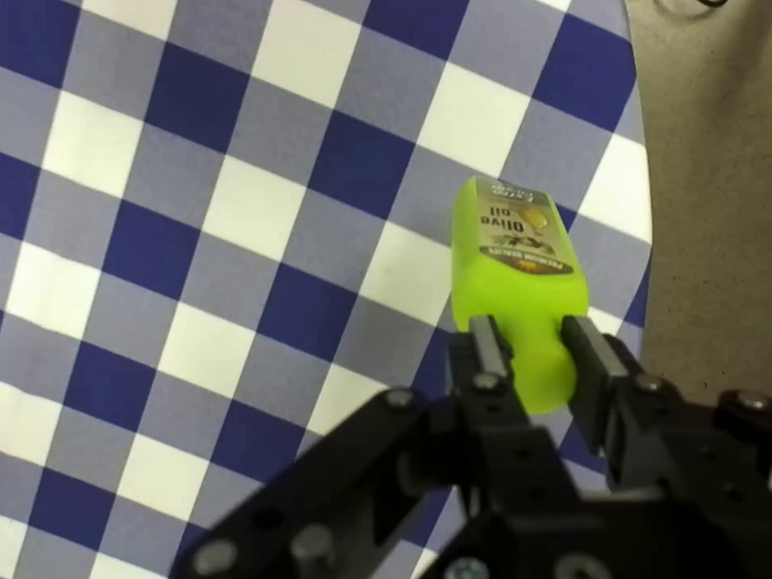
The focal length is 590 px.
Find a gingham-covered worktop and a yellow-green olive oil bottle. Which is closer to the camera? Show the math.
Gingham-covered worktop: pixel (227, 202), depth ~ 29.8 cm
Yellow-green olive oil bottle: pixel (520, 282), depth ~ 16.9 cm
Comparison: 16.9 < 29.8
Closer: yellow-green olive oil bottle
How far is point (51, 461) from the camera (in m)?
0.334
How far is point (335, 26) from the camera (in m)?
0.277
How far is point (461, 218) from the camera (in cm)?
21.2
